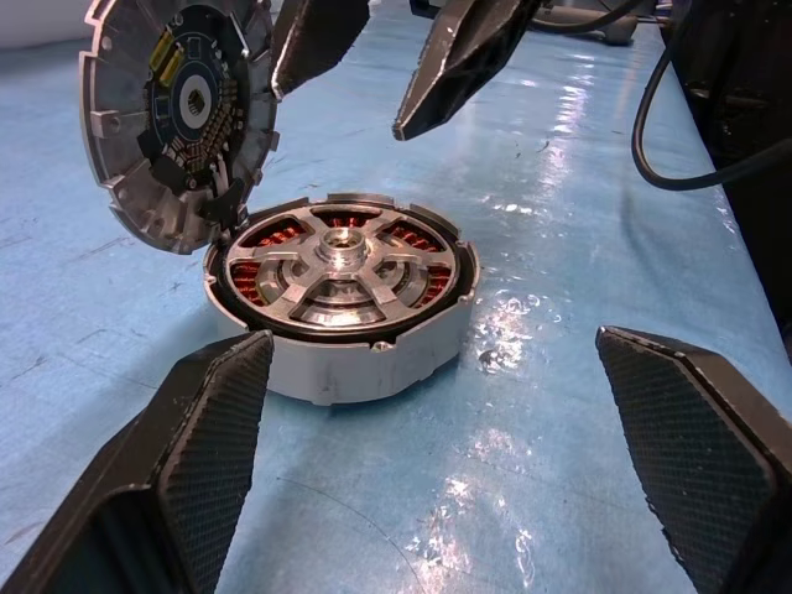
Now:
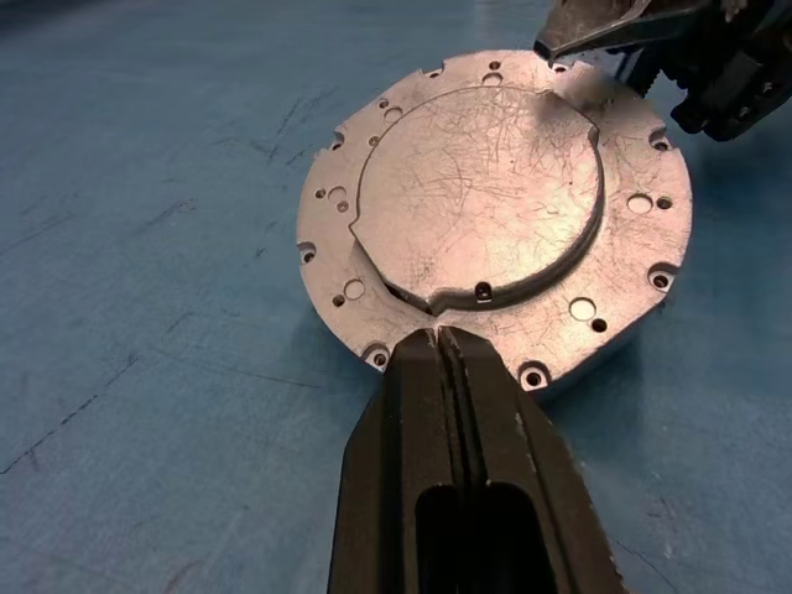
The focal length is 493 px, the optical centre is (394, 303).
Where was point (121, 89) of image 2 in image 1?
hidden
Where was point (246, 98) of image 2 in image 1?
hidden
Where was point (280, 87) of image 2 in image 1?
hidden
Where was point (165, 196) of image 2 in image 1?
[112, 231]
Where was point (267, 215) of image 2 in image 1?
[194, 257]
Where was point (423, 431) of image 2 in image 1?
on the gripper
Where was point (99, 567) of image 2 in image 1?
out of view
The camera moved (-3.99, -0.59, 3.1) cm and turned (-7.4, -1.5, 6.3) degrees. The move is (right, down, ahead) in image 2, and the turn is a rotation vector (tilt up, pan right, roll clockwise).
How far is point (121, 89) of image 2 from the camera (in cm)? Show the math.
Match in image 1: hidden, so can't triangulate
Depth ≈ 29.5 cm
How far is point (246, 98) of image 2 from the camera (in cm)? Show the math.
Match in image 1: hidden, so can't triangulate
Depth ≈ 27.6 cm
